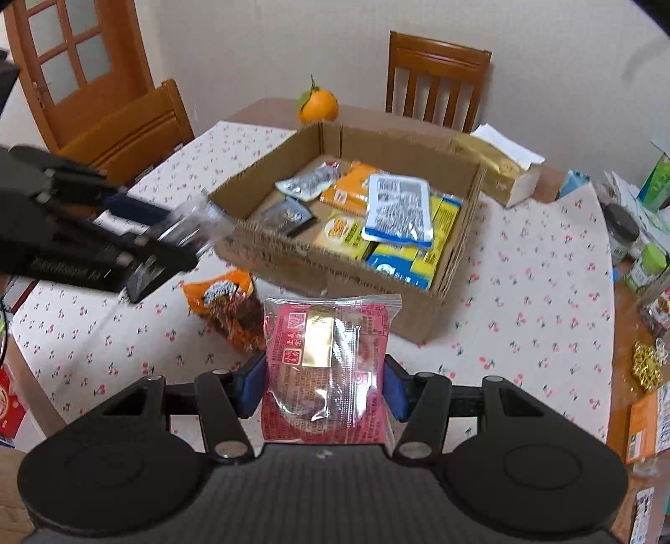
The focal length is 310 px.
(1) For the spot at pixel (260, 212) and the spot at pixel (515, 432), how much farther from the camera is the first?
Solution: Approximately 31.8 cm
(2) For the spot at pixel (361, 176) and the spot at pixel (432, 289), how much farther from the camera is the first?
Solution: Approximately 8.0 cm
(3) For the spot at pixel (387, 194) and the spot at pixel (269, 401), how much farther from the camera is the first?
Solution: Approximately 22.6 cm
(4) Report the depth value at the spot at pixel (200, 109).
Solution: Approximately 162.2 cm
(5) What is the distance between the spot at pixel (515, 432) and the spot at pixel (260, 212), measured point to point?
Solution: Approximately 36.3 cm
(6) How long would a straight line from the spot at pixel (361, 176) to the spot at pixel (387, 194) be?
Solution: Approximately 4.8 cm
